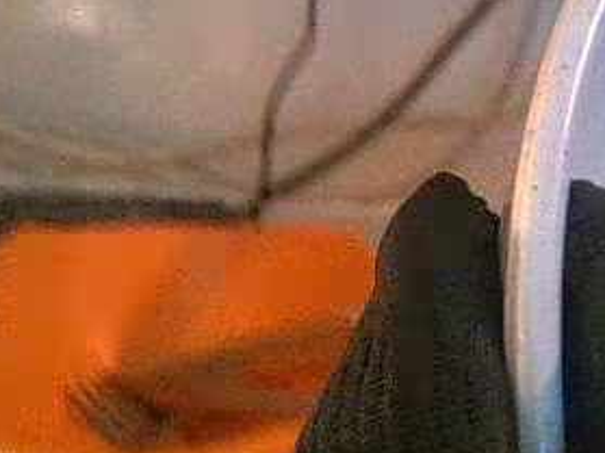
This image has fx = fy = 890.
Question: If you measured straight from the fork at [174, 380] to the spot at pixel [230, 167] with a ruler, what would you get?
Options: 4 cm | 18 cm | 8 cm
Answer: 18 cm

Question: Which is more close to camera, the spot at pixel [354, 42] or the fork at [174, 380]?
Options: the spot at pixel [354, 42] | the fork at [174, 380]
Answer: the fork at [174, 380]

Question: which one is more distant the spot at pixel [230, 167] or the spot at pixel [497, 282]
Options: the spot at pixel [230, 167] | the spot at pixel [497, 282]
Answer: the spot at pixel [230, 167]

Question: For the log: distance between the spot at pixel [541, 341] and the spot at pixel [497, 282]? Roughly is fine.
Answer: 1 cm

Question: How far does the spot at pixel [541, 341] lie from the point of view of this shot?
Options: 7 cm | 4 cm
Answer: 7 cm

